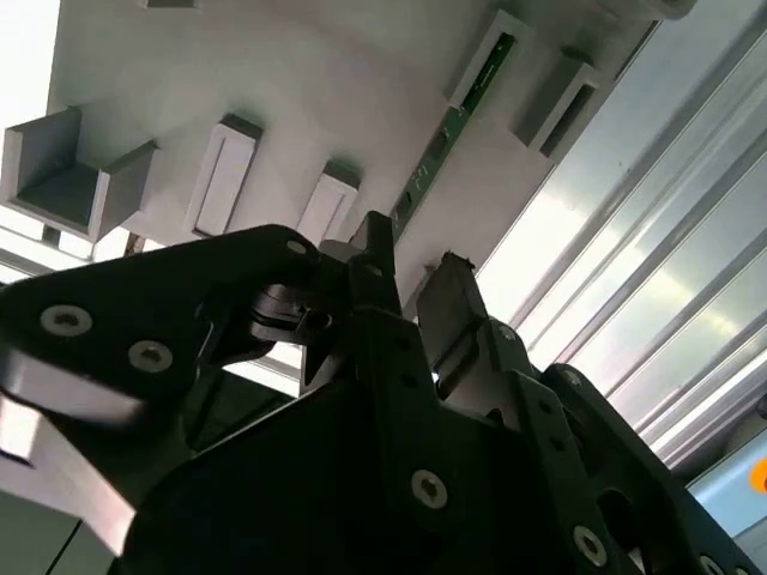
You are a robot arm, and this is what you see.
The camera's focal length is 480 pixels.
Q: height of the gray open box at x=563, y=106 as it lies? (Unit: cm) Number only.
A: 2.5
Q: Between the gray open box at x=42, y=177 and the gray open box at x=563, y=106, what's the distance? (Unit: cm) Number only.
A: 21.2
